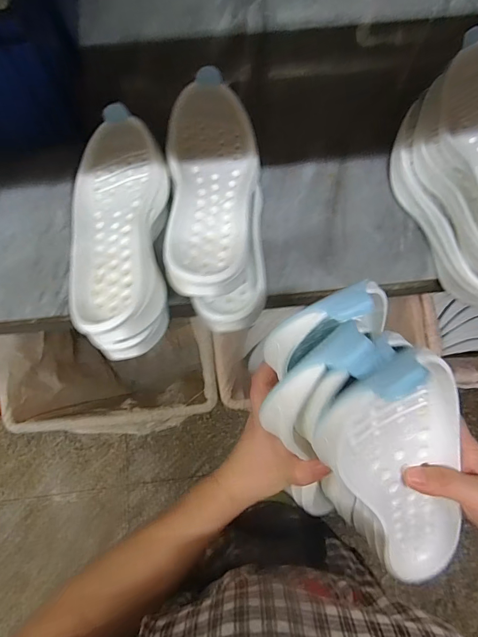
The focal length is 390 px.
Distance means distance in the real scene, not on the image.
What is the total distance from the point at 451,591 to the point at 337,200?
4.343 ft

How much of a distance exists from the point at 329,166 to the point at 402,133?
3.82 inches

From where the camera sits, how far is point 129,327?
0.359m

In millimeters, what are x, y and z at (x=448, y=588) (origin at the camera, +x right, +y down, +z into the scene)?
(648, 837, 1203)

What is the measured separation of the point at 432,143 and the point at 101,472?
4.350 feet

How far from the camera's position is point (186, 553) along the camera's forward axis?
0.337 metres

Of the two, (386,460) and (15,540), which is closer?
(386,460)

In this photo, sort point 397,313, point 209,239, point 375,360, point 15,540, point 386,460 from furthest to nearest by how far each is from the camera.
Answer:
point 15,540 → point 397,313 → point 209,239 → point 386,460 → point 375,360

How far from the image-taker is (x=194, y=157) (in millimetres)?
446

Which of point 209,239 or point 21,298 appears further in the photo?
point 21,298

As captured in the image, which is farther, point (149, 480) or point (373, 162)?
point (149, 480)

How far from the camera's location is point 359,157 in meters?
0.519

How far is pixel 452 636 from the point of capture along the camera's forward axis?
22.4 cm

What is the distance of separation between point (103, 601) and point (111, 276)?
0.276 metres

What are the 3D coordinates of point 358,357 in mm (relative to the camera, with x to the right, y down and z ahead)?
(70, 23, 228)

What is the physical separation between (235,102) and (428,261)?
29.7cm

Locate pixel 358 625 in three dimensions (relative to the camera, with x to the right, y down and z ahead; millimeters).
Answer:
(68, 175, 222)

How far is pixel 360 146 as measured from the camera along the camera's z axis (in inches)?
20.98

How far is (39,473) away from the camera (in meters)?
1.314

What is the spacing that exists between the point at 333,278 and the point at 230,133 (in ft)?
0.692

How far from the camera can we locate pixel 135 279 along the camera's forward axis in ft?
1.211

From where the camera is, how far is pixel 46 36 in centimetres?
42.3

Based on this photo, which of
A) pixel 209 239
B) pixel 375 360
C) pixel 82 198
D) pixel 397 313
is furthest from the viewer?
pixel 397 313
